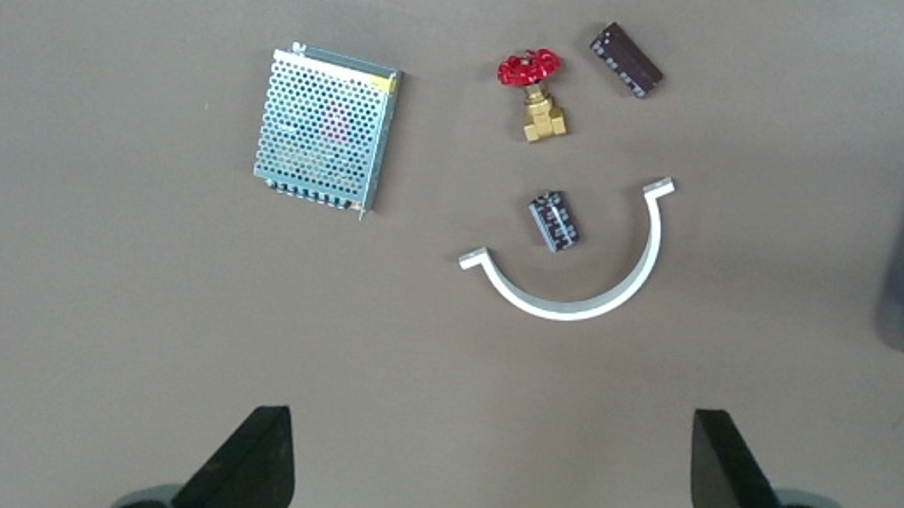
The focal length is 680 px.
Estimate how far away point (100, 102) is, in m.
0.60
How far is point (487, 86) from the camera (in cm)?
59.0
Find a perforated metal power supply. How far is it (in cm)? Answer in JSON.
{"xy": [328, 104], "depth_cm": 56.5}
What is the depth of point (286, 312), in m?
0.64
